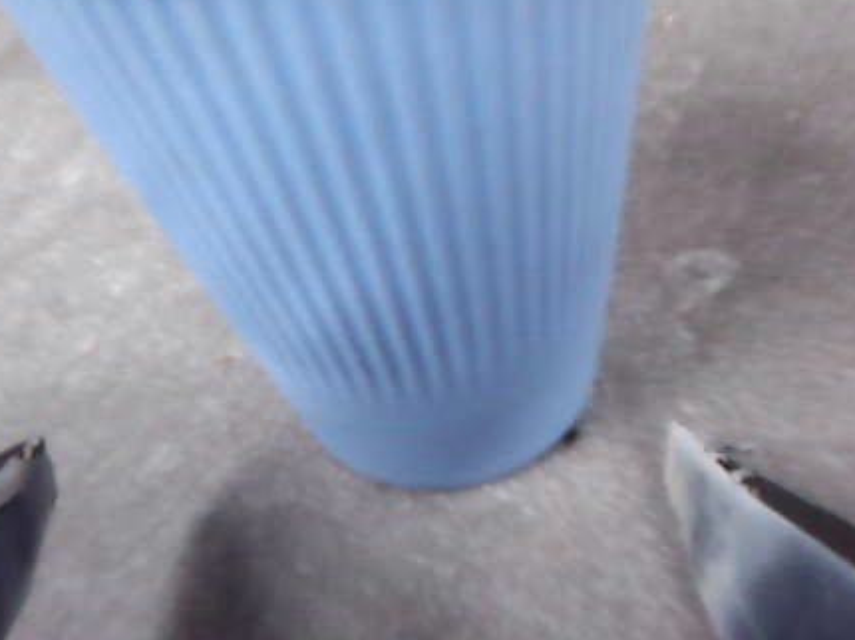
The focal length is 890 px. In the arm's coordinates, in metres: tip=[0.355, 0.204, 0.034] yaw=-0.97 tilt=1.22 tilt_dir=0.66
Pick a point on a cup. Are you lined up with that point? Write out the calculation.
Cup: pixel (337, 154)
Going straight down, the gripper lands at: (368, 462)
Offset right in the image ≈ 0.007 m (measured in the arm's xy plane; from this camera angle, the point appears left of the landing spot)
Offset up in the image ≈ -0.009 m (measured in the arm's xy plane; from this camera angle, the point appears above the landing spot)
Image right, in the arm's axes = (cos(yaw), sin(yaw)) = (cos(-0.97), sin(-0.97)) = (0.565, -0.825)
Image up, in the arm's axes = (-sin(yaw), cos(yaw)) = (0.825, 0.565)
Move = offset right × image right + offset up × image up = 0.007 × (0.565, -0.825) + (-0.009) × (0.825, 0.565) = (-0.003, -0.011) m
Goal = tip + move = (0.355, 0.204) + (-0.003, -0.011) = (0.352, 0.193) m
Distance to move = √((-0.003)² + (-0.011)²) = 0.011 m
Lined up (within 0.02 m)? 0.011 < 0.02, so yes
